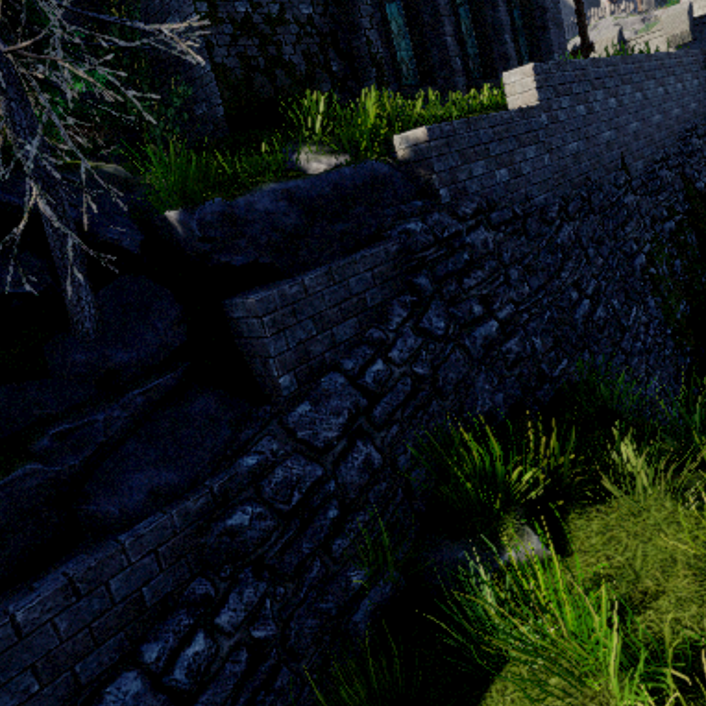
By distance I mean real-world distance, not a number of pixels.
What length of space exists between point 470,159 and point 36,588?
632 cm

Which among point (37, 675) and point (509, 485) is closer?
point (37, 675)

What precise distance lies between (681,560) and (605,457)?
1716 mm

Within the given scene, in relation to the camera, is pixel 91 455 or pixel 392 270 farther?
pixel 392 270

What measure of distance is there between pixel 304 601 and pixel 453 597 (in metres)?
1.25

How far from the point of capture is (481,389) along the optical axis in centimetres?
668

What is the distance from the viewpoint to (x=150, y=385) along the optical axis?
4937 mm

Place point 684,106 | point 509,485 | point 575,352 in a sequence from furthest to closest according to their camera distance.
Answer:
point 684,106 > point 575,352 > point 509,485

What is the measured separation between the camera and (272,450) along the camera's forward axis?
513cm

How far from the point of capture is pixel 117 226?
209 inches

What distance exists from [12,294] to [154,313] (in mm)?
1124

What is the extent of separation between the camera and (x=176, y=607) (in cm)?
460

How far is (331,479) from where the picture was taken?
17.3 ft

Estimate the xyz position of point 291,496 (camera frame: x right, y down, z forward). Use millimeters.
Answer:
(-517, 1181, 5071)

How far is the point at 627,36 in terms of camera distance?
67.8 meters

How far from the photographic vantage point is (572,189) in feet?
31.0

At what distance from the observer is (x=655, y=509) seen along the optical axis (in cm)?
490

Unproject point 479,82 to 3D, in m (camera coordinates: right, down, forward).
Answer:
(3.36, -7.21, 15.14)

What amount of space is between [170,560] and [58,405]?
5.01ft

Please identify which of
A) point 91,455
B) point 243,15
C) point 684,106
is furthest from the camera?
point 684,106

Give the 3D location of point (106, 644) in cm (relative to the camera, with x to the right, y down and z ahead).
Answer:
(-170, 198, 425)

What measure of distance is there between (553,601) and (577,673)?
42 centimetres
